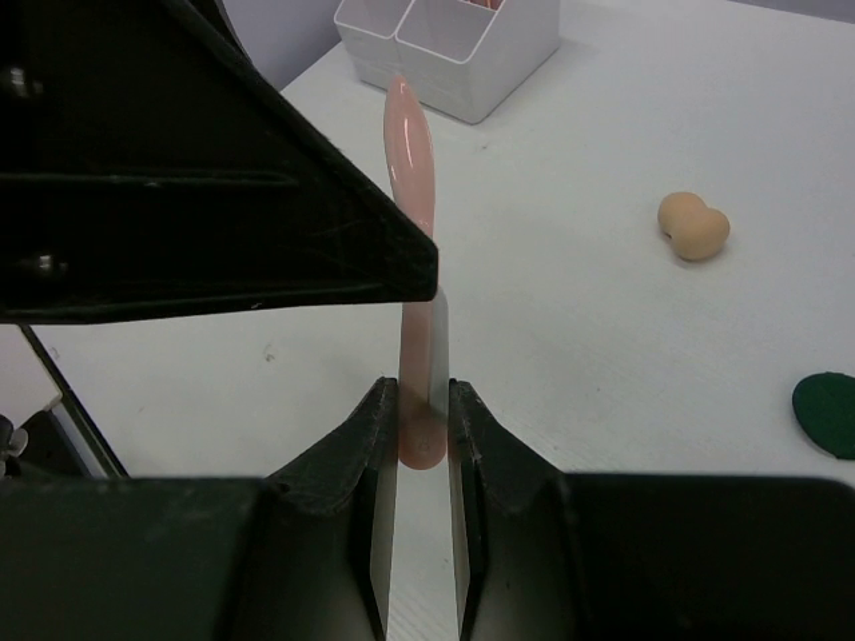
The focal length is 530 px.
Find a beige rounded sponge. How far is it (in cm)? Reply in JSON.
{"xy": [696, 227], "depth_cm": 35.9}
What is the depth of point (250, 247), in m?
0.102
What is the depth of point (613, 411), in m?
0.339
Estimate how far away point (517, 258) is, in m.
0.420
